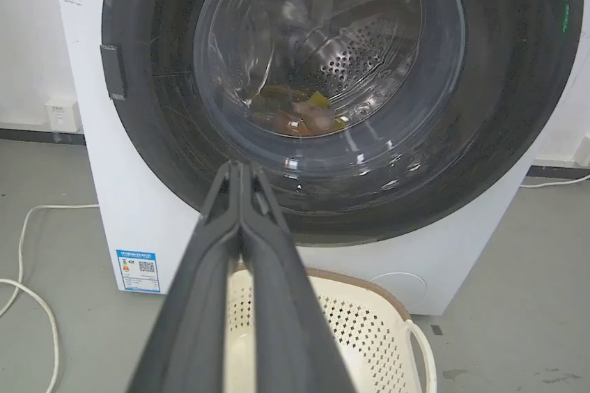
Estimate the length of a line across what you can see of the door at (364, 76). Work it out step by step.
Actual size ≈ 48.6 cm
Edge pixels: (105, 76), (568, 76)
Size in pixels = 568 - 105 = 463 px
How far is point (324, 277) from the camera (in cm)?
55.5
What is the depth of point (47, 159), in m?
1.073
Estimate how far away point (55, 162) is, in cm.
106.0
